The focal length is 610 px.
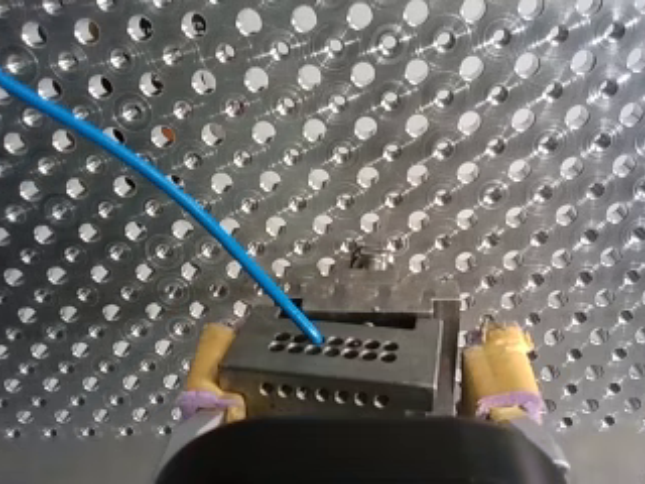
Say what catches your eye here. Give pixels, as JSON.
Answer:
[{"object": "thin blue cable", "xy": [156, 176]}, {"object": "dark rectangular connector", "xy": [337, 357]}]

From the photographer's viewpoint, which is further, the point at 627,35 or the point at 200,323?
the point at 200,323

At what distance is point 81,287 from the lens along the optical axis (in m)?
0.280

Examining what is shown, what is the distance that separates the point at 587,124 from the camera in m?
0.229

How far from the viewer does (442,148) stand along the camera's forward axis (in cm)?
23.8

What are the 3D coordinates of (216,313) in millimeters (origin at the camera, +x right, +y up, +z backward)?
(-48, -33, -280)

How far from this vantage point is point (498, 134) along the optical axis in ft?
0.768

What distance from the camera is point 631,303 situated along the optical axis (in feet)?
0.855

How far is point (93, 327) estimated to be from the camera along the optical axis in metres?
0.289

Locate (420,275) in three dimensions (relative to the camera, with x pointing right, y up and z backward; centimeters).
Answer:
(4.3, -1.5, -26.3)

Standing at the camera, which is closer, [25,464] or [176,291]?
[176,291]

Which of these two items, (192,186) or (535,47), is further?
(192,186)

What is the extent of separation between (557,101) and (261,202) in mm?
123

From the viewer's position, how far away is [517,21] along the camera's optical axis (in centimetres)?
21.6

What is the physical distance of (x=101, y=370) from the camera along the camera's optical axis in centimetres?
29.9

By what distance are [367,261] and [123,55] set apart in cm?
12.5

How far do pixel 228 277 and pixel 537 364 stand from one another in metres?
0.148

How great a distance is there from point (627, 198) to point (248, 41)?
16.1cm
